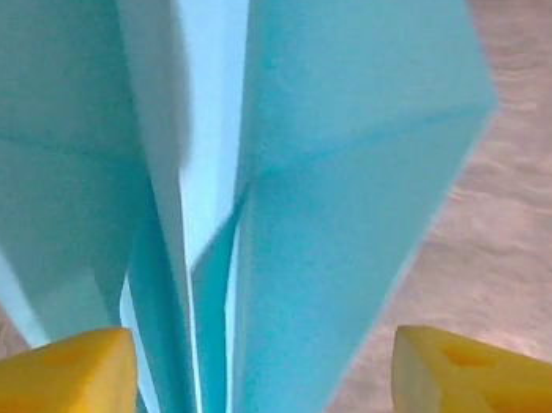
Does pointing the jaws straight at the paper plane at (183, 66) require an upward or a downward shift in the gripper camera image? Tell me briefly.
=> Looks like up.
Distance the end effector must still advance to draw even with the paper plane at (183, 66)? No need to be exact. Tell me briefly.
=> About 24 millimeters, forward only.
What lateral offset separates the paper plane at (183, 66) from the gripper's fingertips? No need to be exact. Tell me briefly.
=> Best guess: 13 millimeters to the left.
